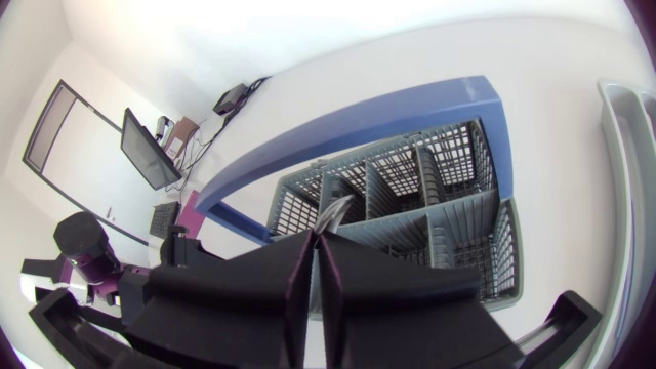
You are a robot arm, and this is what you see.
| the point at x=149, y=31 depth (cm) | 86.2 |
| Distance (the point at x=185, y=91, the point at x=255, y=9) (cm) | 112.7 |
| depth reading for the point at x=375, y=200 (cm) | 21.3 |
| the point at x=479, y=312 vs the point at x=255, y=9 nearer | point at x=479, y=312 |
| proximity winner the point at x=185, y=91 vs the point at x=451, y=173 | point at x=451, y=173 |
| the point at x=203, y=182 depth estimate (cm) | 78.5 |
